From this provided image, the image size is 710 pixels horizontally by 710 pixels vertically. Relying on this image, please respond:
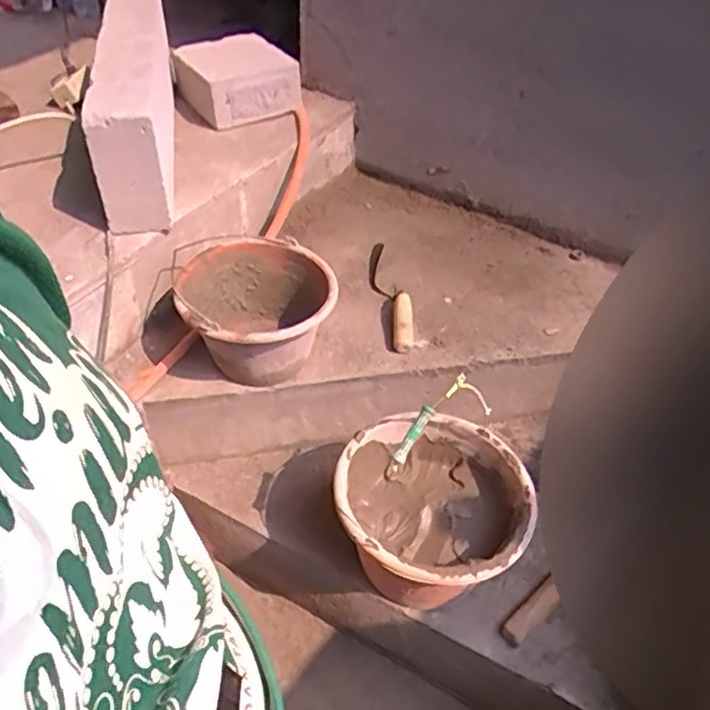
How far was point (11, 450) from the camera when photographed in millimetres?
201

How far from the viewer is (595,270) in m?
1.310

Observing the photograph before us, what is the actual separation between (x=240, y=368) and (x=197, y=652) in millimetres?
753

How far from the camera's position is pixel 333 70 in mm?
1347

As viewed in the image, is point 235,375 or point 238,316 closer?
point 235,375

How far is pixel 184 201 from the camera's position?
110.7cm

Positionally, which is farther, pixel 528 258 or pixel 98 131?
pixel 528 258

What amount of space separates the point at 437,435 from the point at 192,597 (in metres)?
0.760

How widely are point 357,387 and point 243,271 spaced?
0.276 metres

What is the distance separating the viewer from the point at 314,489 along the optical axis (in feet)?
3.846

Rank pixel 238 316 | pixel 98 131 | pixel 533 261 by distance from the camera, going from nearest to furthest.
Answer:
pixel 98 131
pixel 238 316
pixel 533 261

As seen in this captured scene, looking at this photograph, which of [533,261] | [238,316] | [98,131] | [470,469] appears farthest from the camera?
[533,261]

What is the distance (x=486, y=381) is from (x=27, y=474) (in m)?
0.992

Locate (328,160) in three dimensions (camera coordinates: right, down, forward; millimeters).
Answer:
(-58, -423, 1406)

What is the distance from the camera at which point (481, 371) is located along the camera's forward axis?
113.0 cm

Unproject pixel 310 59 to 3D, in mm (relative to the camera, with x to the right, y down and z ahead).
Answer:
(-93, -614, 1348)

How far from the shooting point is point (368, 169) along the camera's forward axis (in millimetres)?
1484

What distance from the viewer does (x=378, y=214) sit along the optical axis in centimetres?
140.9

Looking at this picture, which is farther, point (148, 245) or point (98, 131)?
point (148, 245)

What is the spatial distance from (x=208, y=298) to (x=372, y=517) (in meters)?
0.453

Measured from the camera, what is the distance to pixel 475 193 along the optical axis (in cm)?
136.4

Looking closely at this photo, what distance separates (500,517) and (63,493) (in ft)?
2.691

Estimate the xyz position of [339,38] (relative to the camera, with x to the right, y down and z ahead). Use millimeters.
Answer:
(-31, -631, 1290)
